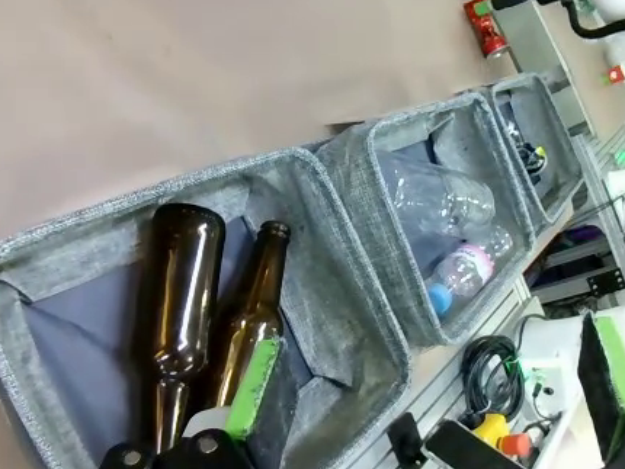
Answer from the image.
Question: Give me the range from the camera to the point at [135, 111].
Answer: Roughly 41.7 centimeters.

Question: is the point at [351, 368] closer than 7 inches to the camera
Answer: No.

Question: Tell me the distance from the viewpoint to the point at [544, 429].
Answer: Roughly 94.9 centimeters.

